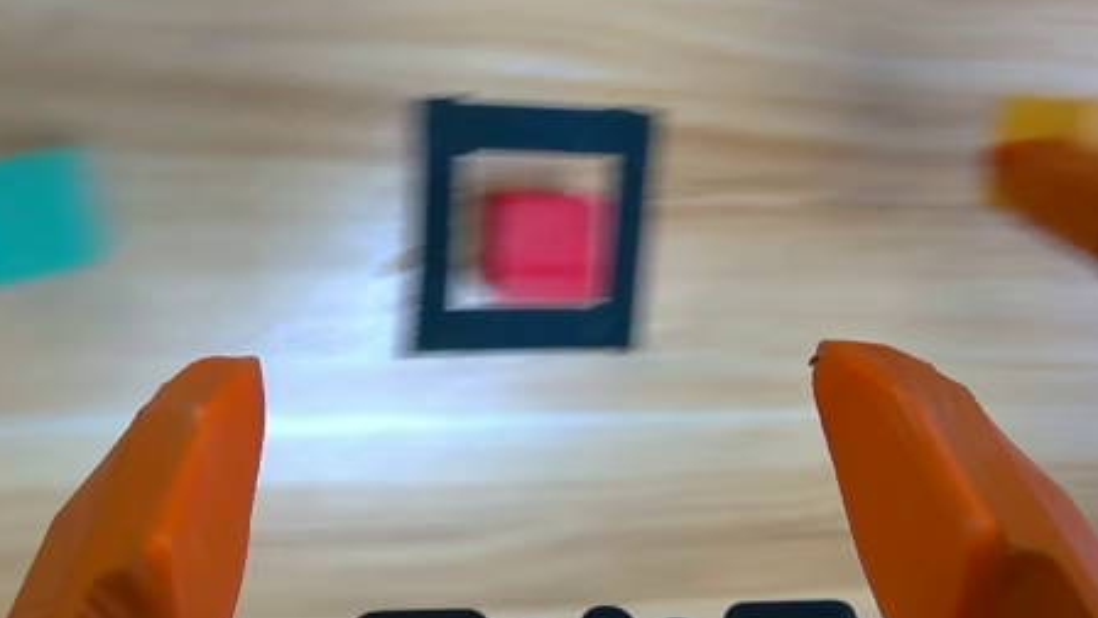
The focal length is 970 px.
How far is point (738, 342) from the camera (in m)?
0.427
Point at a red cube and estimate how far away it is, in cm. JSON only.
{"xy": [542, 239], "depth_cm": 35.9}
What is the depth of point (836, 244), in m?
0.427
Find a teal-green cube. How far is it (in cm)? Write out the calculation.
Pixel: (25, 214)
Edges: (8, 157), (37, 279)
Apparent size = sqrt((37 - 8)^2 + (279 - 157)^2) = 125 px
Real size ≈ 4.0 cm
Distance = focal length * real size / apparent size = 970 * 4.0 / 125 = 31.0 cm
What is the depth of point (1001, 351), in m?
0.459
